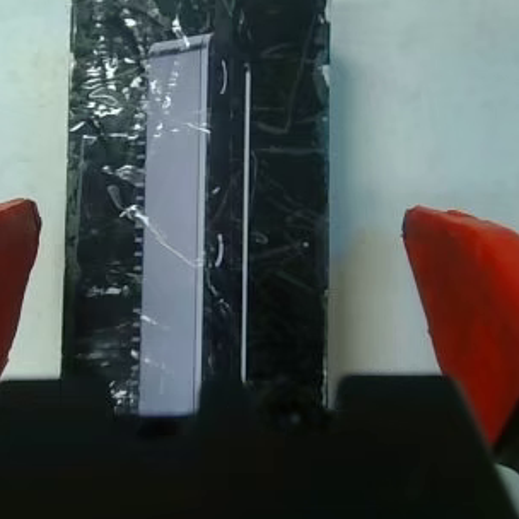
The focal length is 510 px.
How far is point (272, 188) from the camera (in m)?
0.10
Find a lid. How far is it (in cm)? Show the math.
Pixel: (202, 174)
Endpoints: (137, 223), (203, 225)
Apparent size = sqrt((203 - 137)^2 + (225 - 223)^2) = 66 px
Actual size: about 1.3 cm
Distance from the camera = focal length * actual size / apparent size = 510 * 1.3 / 66 = 10.0 cm
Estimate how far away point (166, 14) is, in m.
0.10
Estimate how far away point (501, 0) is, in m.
0.13
